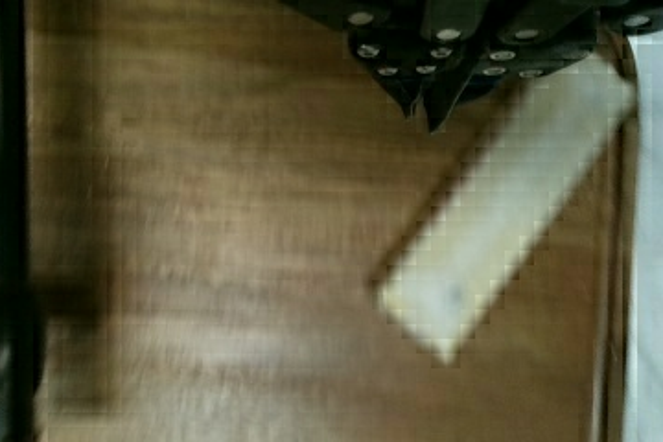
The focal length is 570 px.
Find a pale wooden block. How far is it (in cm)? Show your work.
Pixel: (466, 253)
Edges: (409, 333), (606, 64)
Apparent size = √((606 − 409)² + (333 − 64)²) = 333 px
Actual size ≈ 12.4 cm
Depth = focal length × actual size ÷ apparent size = 570 × 12.4 ÷ 333 = 21.2 cm
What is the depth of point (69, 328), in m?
0.223
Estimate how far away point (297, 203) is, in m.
0.232
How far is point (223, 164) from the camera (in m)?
0.232
